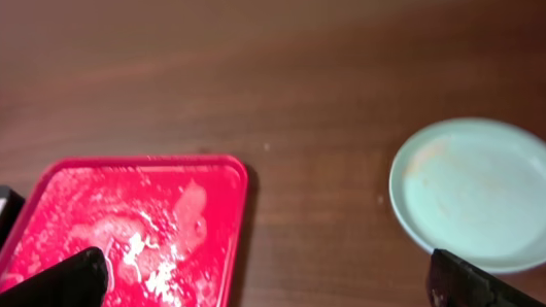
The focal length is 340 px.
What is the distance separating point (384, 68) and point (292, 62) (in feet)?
0.527

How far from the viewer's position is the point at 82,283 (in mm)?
83

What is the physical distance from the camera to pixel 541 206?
1.248 feet

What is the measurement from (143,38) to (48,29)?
187 millimetres

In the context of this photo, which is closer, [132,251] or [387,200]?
[387,200]

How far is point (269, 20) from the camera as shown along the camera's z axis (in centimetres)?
61.8

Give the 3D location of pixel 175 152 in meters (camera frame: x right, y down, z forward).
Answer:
(-0.164, -0.001, 0.559)

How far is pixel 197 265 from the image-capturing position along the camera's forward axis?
44.8cm

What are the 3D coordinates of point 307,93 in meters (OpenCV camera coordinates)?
(0.057, -0.100, 0.554)

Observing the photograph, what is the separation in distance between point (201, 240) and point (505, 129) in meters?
0.420

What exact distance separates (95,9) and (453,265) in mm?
707

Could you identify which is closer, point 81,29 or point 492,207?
point 492,207

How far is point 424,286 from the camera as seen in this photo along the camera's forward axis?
1.217 feet

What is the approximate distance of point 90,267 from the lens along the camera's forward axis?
8.7 centimetres

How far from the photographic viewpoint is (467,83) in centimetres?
48.7

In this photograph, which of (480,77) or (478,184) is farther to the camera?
(480,77)

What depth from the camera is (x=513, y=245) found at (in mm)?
369

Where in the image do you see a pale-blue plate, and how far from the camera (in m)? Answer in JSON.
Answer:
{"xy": [485, 194], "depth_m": 0.402}
